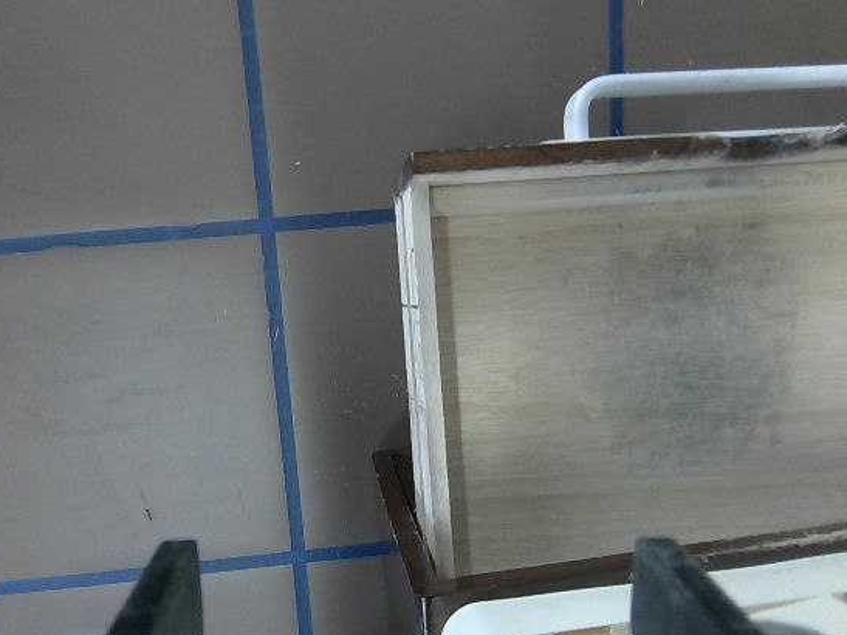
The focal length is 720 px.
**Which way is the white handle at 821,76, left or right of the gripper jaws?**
Horizontally, the white handle at 821,76 is offset from the gripper to the right.

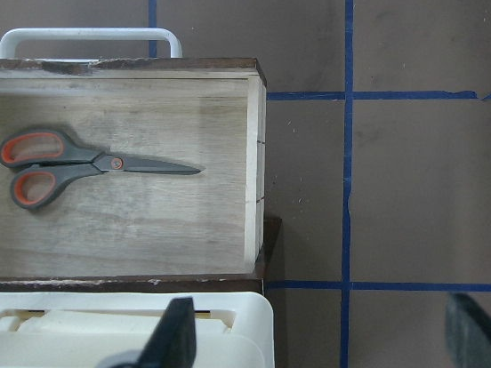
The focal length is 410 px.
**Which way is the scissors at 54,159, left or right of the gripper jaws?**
Horizontally, the scissors at 54,159 is offset from the gripper to the left.

